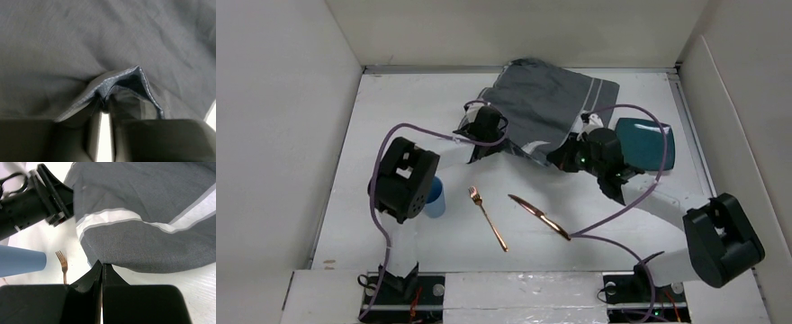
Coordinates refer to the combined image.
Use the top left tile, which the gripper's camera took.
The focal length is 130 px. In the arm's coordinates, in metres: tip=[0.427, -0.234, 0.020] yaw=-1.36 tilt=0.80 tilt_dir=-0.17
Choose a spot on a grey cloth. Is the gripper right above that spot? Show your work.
Grey cloth: pixel (128, 79)
Going straight down, the gripper lands at: (103, 97)
Gap right in the picture ≈ 0.027 m
Gap up in the picture ≈ 0.020 m
Picture right, in the arm's axes = (cos(yaw), sin(yaw)) = (cos(-1.36), sin(-1.36)) = (0.209, -0.978)
Picture up, in the arm's axes = (-sin(yaw), cos(yaw)) = (0.978, 0.209)
Move = gap right × picture right + gap up × picture up = 0.027 × (0.209, -0.978) + 0.020 × (0.978, 0.209) = (0.025, -0.022) m
New position = tip + move = (0.427, -0.234) + (0.025, -0.022) = (0.452, -0.256) m
Distance to move = √(0.025² + (-0.022)²) = 0.033 m
Lined up (within 0.02 m)? 0.033 ≥ 0.02, so no
